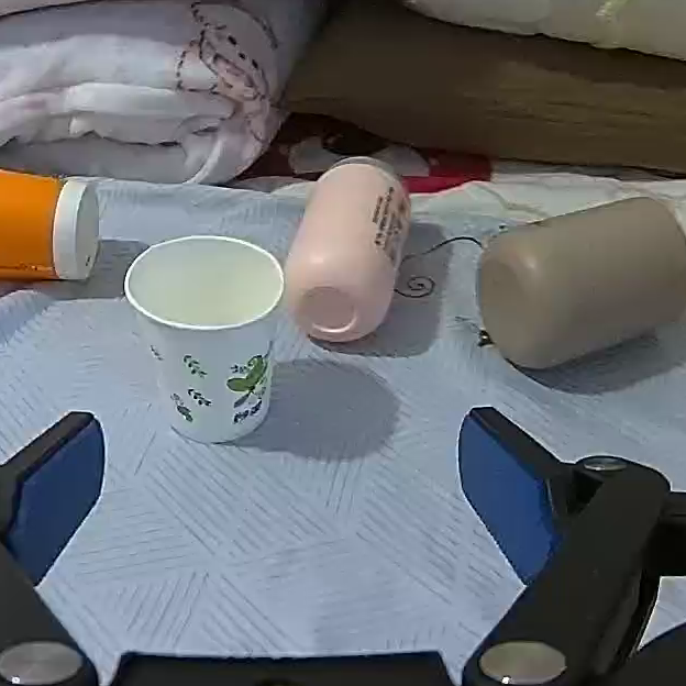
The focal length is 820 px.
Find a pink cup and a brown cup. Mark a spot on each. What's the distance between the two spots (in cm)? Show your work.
Pink cup: pixel (350, 261), depth ~ 42.5 cm
Brown cup: pixel (587, 280), depth ~ 39.1 cm
Gap across the image ~ 11.8 cm
Depth gap = 42.5 - 39.1 = 3.4 cm
Total distance = sqrt(gap across the image**2 + depth gap**2) = sqrt(11.8**2 + 3.4**2) = 12.3 cm
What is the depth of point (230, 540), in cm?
34.3
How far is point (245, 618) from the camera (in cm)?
31.0
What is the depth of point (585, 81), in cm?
59.8
